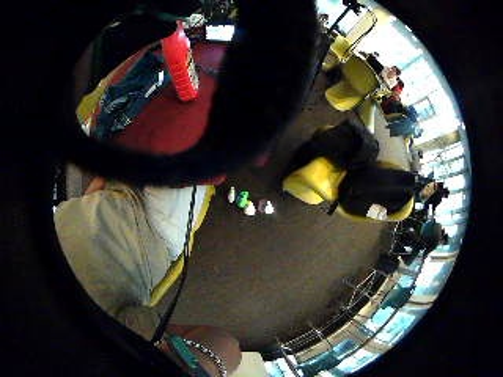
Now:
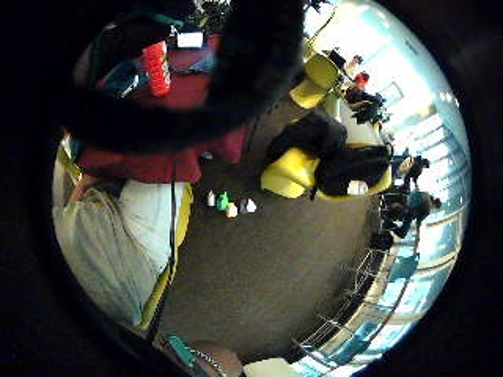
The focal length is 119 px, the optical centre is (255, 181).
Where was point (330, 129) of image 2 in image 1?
[361, 144]
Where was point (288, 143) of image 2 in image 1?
[316, 151]
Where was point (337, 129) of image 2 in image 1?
[368, 145]
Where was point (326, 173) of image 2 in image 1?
[350, 188]
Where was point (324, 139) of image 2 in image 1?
[353, 153]
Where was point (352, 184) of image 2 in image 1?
[373, 207]
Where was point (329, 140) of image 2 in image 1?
[358, 155]
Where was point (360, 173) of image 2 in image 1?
[383, 199]
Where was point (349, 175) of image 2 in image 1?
[372, 198]
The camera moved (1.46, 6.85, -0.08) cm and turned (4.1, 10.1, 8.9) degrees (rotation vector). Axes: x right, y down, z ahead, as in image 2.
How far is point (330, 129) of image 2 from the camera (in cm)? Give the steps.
In image 1: (361, 144)
Lens distortion: too large to triangulate
Estimated depth: about 57.6 cm
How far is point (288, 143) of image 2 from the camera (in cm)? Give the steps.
In image 1: (316, 151)
Lens distortion: too large to triangulate
Estimated depth: about 72.0 cm
